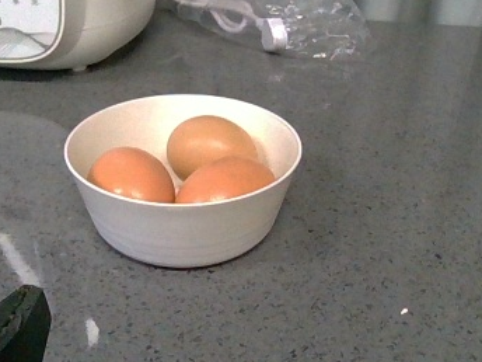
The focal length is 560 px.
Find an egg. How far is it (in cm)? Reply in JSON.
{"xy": [129, 171], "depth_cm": 27.0}
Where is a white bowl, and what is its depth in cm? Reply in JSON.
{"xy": [167, 235], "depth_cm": 25.0}
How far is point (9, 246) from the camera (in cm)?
28.7
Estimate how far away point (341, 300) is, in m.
0.255
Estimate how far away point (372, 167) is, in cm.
36.7
